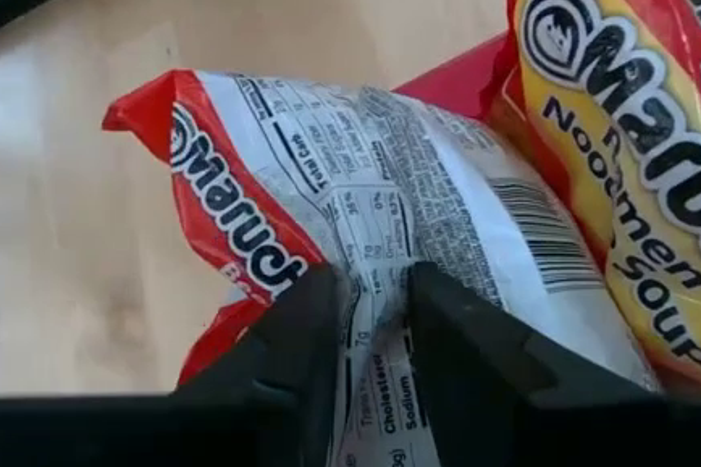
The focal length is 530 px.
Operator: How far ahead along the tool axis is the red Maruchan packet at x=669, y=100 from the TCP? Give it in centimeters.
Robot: 0.8 cm
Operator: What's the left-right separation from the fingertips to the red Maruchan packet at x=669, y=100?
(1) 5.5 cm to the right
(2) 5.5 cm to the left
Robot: 1
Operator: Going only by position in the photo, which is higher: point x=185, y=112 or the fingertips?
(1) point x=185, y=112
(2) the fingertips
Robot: 1
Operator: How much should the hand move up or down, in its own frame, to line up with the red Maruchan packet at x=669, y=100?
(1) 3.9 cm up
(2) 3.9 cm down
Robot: 1
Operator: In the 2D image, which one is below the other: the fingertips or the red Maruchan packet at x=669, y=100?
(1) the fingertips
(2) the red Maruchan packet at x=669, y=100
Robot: 1
